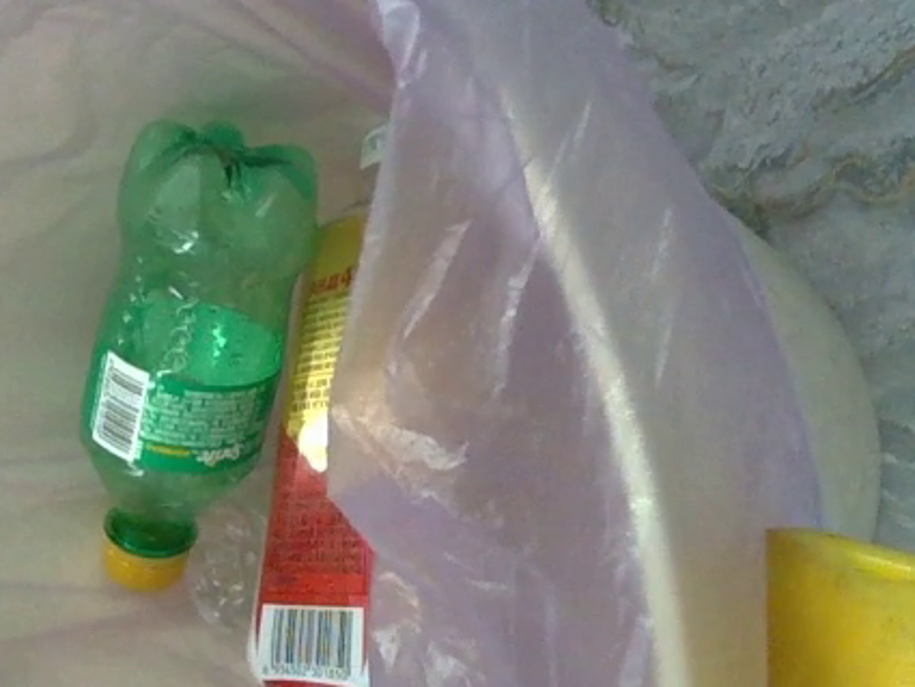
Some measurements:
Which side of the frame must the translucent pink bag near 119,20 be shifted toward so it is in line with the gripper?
Right.
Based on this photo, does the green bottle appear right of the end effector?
Nope.
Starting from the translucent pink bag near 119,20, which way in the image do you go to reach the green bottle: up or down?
Down.
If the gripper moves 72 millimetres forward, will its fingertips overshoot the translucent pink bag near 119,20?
Nope.
